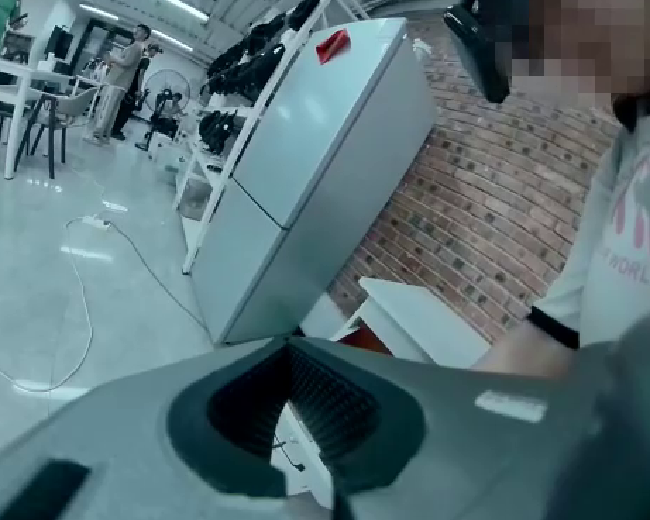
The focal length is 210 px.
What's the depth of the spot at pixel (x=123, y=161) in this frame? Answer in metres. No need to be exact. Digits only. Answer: 1.6
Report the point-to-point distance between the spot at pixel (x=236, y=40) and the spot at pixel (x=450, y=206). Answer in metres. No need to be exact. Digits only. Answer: 4.7
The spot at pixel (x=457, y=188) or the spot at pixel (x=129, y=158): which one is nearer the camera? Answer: spot at pixel (x=457, y=188)
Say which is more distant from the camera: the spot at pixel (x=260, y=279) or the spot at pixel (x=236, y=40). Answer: spot at pixel (x=236, y=40)
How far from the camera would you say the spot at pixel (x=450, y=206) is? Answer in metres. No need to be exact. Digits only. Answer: 0.9
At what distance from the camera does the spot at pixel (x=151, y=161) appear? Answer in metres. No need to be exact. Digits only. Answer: 2.1
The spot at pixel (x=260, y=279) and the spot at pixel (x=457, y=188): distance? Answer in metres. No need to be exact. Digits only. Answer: 0.9
